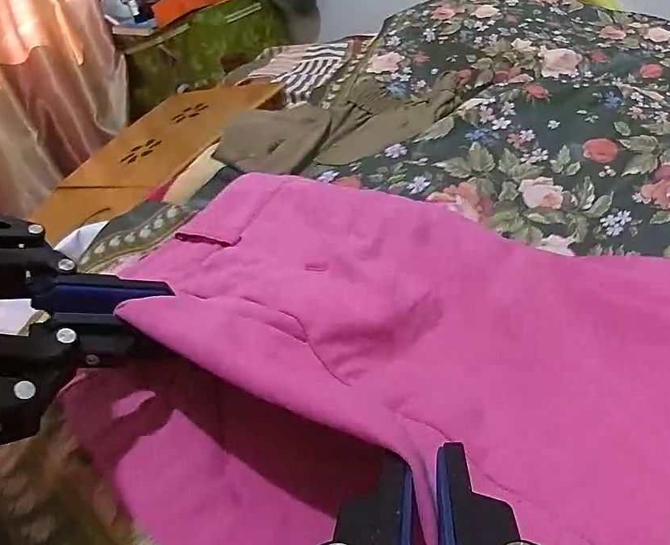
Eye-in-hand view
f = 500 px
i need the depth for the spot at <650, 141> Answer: 12.7 inches
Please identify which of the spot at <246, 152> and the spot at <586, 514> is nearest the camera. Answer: the spot at <586, 514>
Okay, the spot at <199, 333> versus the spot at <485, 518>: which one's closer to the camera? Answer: the spot at <485, 518>
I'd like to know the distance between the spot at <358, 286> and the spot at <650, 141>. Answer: 10.8 inches
